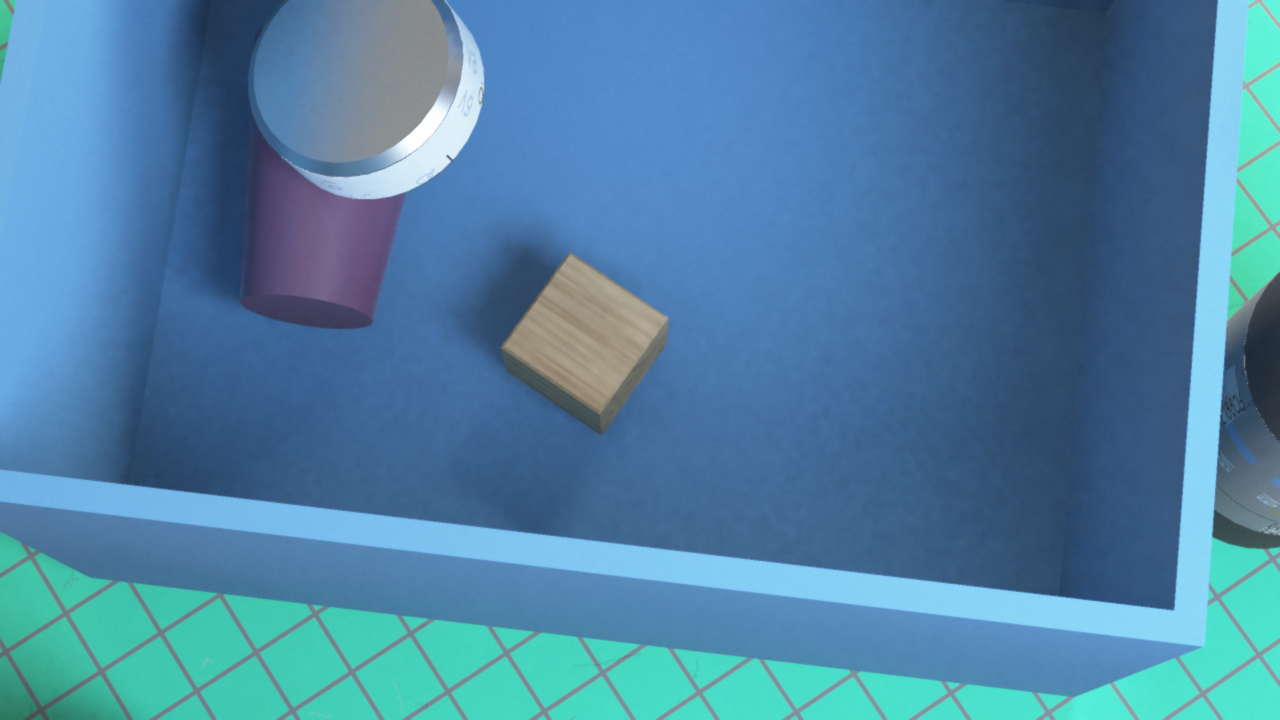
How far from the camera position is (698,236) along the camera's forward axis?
37.66 inches

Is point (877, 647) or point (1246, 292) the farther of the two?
point (1246, 292)

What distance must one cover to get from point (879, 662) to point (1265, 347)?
0.20 meters

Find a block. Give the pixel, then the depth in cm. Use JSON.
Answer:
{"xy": [585, 343], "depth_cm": 89.8}

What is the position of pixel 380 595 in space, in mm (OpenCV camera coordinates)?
(-97, 88, 857)

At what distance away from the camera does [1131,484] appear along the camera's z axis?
0.80 metres

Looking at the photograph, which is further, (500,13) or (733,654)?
(500,13)

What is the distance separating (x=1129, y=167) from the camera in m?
0.88

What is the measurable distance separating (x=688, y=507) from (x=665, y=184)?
5.40 inches

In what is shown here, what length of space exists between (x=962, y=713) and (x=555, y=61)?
32.0cm

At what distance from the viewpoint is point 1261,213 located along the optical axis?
3.153 ft

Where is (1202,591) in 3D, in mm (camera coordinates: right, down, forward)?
(174, 71, 707)

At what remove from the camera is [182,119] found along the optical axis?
95.3cm

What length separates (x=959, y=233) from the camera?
956 millimetres

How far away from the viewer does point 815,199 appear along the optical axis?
96.0 centimetres

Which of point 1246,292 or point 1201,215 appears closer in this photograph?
point 1201,215

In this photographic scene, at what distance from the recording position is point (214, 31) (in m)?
0.98

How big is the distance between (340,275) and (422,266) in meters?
0.07
